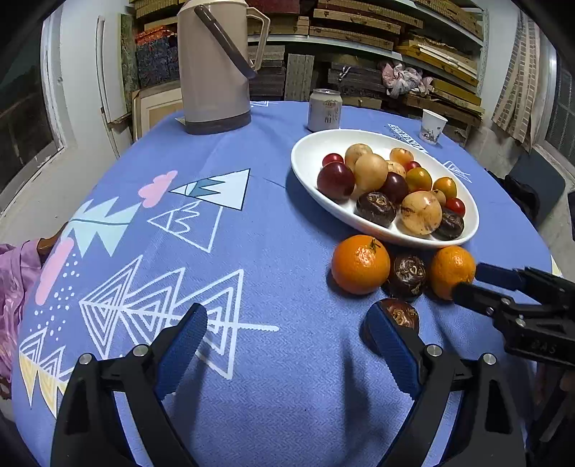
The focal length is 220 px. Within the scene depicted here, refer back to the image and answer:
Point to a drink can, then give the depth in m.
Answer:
[324,110], 0.357 m

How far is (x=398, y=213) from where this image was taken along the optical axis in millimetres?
223

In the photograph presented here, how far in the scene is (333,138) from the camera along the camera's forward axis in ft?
1.030

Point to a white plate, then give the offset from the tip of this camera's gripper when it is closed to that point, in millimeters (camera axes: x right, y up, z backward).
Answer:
[306, 158], offset (23, 145, -137)

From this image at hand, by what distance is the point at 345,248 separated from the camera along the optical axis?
0.511 feet

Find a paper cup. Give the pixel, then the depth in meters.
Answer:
[433, 126], 0.413 meters

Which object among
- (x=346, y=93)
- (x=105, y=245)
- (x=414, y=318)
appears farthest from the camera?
(x=346, y=93)

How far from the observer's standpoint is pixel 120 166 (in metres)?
0.301

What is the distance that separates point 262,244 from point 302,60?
4.521ft

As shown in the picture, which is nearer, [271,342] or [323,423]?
[323,423]

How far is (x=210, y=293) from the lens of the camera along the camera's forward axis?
163 millimetres

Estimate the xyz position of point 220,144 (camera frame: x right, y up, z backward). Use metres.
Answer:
(-0.122, 0.180, -0.353)

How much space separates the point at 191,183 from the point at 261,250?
15.4 centimetres

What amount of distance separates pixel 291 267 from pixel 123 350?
0.157m

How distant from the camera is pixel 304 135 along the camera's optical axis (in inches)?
15.21

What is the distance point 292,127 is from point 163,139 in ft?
0.928

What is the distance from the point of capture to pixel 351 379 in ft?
0.401

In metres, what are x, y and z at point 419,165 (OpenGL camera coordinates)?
(0.187, 0.113, -0.261)

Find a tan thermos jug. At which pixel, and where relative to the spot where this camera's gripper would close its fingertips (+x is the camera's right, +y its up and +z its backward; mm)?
[216, 68], offset (-136, 367, -172)

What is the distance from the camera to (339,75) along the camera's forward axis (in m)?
1.046

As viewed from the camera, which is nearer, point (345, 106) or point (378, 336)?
point (378, 336)
